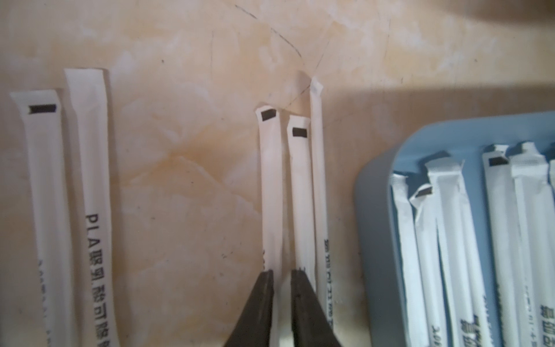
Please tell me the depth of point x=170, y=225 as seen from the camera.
4 inches or so.
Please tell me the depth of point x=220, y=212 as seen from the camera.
4 inches or so.
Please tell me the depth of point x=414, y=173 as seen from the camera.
5 inches or so.
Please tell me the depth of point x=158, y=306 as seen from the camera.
4 inches or so.
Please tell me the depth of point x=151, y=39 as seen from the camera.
4 inches or so.
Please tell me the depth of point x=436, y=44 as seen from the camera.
5 inches or so.
